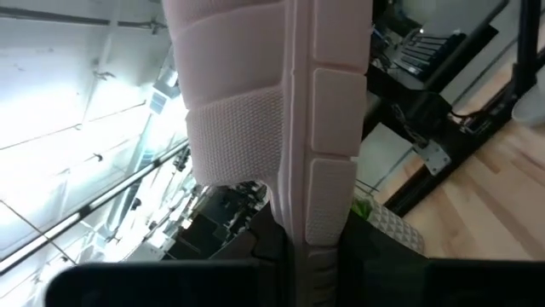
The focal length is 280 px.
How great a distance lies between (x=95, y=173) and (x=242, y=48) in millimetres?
4344

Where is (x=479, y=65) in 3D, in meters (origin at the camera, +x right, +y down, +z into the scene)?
(0.537, -0.238, 0.714)

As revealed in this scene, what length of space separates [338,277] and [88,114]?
3.850m

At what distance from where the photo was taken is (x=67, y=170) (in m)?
3.241

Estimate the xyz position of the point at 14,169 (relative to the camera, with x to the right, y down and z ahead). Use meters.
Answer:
(-2.527, 0.128, 2.642)

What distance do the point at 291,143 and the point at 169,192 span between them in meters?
5.042

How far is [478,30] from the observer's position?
2.405 feet

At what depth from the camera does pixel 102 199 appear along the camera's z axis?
2920 millimetres

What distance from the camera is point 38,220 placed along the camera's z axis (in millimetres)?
3130

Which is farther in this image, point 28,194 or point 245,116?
point 28,194

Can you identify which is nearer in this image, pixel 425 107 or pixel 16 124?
pixel 425 107

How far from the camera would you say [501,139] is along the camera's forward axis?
511 millimetres

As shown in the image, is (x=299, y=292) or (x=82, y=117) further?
(x=82, y=117)

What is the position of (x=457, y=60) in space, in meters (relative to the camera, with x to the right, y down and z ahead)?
(0.510, -0.268, 0.762)

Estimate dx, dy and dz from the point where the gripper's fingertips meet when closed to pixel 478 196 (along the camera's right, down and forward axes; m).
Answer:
(0.348, 0.052, 0.372)

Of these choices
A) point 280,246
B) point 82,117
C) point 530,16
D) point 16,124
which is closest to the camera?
point 280,246

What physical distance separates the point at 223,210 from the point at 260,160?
15.765ft

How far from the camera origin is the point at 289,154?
2.74 inches

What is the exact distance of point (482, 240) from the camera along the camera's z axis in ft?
1.384

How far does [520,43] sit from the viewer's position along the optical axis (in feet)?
1.594

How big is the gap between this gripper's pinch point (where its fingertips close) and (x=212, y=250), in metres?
5.251

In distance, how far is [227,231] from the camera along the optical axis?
4803mm

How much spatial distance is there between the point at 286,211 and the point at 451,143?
0.616 meters

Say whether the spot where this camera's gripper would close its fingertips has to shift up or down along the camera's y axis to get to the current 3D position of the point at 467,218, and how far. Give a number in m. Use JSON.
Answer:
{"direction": "down", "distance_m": 0.089}

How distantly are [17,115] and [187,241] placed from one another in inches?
126.08

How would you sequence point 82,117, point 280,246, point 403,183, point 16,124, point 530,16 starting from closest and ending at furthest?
point 280,246 → point 530,16 → point 403,183 → point 16,124 → point 82,117

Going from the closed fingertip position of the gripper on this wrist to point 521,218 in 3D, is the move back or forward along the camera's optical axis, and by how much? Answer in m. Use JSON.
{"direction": "forward", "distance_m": 0.279}
